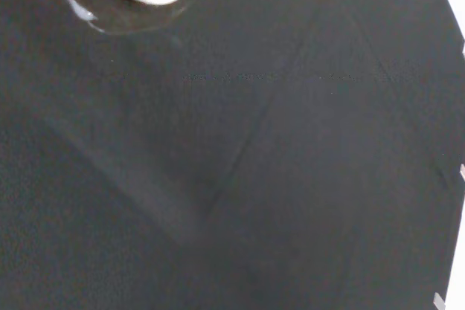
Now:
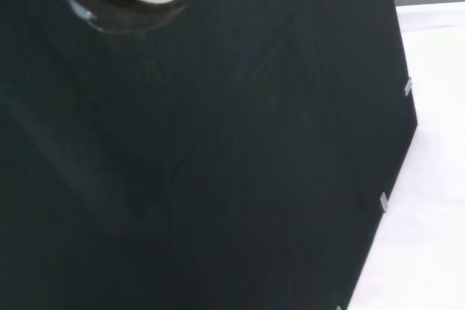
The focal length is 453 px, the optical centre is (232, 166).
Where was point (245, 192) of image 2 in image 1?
[310, 183]
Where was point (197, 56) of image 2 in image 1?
[234, 52]
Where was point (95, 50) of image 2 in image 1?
[133, 64]
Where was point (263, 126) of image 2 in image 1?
[315, 112]
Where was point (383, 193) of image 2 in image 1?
[462, 165]
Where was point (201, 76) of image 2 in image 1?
[243, 72]
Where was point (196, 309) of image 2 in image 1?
out of view
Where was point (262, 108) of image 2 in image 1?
[311, 95]
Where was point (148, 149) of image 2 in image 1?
[202, 153]
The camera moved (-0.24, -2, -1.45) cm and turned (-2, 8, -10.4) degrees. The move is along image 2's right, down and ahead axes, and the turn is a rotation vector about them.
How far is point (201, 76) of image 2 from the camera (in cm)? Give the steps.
In image 1: (243, 72)
Lens distortion: small
Without the rotation = (243, 72) rotated by (2, -8, 10.4) degrees = (198, 53)
Disparity in y = 53 - 76 = -23 px
Pixels from centre = 53 - 166 = -113 px
Depth = (focal length * move down - pixels from centre * move ahead) / disparity = (453 * (-2) - (-113) * (-1.45)) / (-23) = (-906 - 163.85) / (-23) = -1069.85 / (-23) = 46.5 cm
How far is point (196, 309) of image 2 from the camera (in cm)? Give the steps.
In image 1: out of view, so can't triangulate
Estimated depth ≈ 47.9 cm
